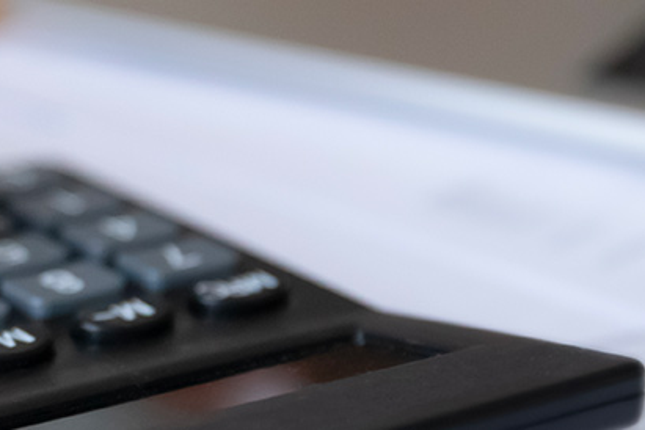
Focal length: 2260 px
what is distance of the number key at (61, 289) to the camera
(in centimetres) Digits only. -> 33.6
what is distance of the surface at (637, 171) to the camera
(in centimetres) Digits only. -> 44.9
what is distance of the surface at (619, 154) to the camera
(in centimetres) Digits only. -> 45.2
